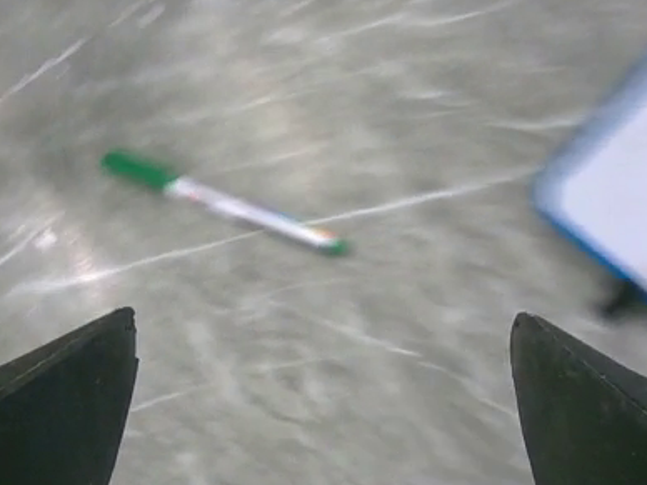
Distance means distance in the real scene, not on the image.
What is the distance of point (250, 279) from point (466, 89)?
0.17m

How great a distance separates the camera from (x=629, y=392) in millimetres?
97

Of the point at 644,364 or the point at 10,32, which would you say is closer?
the point at 644,364

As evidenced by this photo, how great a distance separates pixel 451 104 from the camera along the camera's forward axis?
1.237 feet

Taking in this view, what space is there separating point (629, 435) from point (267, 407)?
28.8 cm

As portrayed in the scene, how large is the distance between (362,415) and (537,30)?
244 millimetres

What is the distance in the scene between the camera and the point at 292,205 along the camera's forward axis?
1.218 feet

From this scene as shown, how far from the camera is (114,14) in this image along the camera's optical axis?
1.264 ft

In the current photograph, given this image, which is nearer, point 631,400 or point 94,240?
point 631,400

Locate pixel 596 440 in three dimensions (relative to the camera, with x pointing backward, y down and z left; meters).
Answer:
(-0.100, 0.031, -0.042)

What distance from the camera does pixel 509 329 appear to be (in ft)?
1.19

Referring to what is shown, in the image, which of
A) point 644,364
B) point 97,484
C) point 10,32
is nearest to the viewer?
point 97,484

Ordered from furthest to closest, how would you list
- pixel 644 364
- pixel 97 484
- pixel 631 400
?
pixel 644 364, pixel 97 484, pixel 631 400

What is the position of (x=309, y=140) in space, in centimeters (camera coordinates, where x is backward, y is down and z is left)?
(-37.5, -5.8, 0.8)

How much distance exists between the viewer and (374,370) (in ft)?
1.18

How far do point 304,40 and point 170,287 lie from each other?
161 mm

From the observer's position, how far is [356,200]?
371 millimetres

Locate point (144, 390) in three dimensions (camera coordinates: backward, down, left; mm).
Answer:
(-361, 81, 98)

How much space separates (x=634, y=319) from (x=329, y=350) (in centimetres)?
17.3

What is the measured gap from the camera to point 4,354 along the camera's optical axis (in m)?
0.36

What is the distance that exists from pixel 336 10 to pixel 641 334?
25.5 centimetres

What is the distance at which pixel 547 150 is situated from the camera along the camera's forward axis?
37.4 cm
